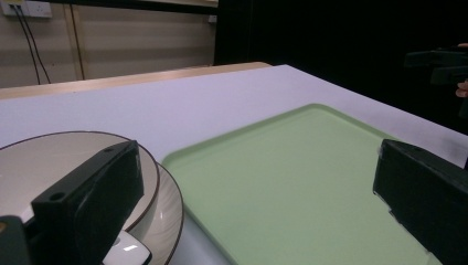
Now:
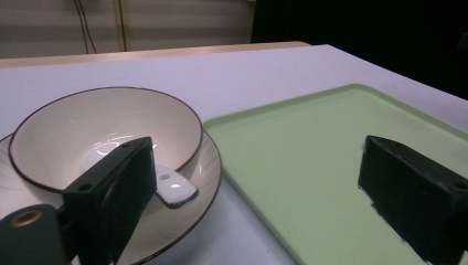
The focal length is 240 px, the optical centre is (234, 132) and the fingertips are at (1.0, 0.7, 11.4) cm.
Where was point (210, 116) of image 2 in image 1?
[170, 150]
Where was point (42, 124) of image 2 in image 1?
out of view
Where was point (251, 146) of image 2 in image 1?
[213, 178]
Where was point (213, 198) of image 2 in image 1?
[175, 244]
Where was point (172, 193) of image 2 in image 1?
[126, 256]
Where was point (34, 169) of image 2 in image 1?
out of view
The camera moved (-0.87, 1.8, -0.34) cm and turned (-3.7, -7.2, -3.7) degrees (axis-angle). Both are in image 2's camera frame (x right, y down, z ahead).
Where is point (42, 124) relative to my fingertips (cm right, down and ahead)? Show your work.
In image 1: out of view, so can't triangulate
Estimated depth: about 16.3 cm
Right of the camera: about -13.2 cm
Down from the camera: about -0.6 cm
From the fingertips = (right, down, depth) - fingertips = (-13.2, -0.6, 16.3) - (1.0, 0.7, 11.4) = (-14.2, -1.3, 4.9) cm
Would closing now pinch that exact spot? no
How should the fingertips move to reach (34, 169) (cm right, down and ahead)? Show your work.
In image 1: out of view, so can't triangulate
Estimated depth: about 14.1 cm
Right of the camera = (x - centre x) * depth / focal length = (34 - 234) * 14.1 / 240 = -11.8 cm
Down from the camera = (y - centre y) * depth / focal length = (169 - 132) * 14.1 / 240 = 2.2 cm
From the fingertips = (right, down, depth) - fingertips = (-11.8, 2.2, 14.1) - (1.0, 0.7, 11.4) = (-12.8, 1.5, 2.7) cm
Would closing now pinch that exact spot? no
